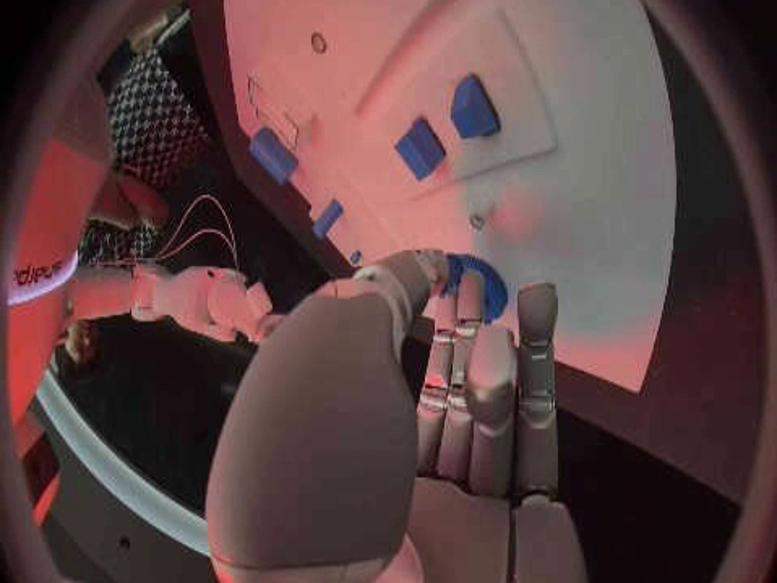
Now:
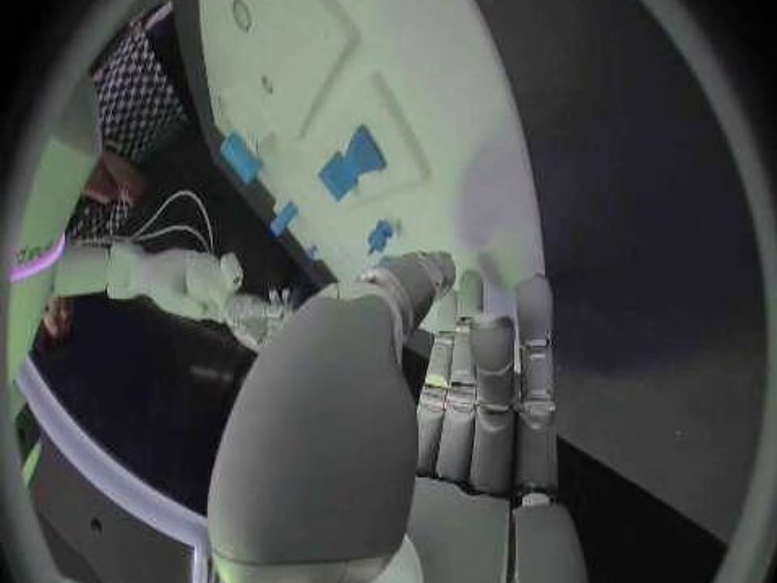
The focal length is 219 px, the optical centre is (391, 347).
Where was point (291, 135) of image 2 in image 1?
[345, 110]
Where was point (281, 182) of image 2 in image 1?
[322, 178]
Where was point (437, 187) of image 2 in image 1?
[562, 162]
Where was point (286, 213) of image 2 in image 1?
[327, 215]
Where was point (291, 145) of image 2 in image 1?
[342, 124]
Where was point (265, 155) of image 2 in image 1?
[302, 146]
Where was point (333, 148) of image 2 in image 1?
[411, 116]
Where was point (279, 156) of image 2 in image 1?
[323, 145]
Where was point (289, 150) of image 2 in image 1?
[338, 132]
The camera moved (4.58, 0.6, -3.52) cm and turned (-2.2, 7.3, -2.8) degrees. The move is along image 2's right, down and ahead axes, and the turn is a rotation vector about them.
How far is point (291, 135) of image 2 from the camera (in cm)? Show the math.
In image 1: (345, 110)
Lens distortion: too large to triangulate
Depth ≈ 14.3 cm
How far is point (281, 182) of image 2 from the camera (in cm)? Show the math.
In image 1: (322, 178)
Lens distortion: too large to triangulate
Depth ≈ 23.8 cm
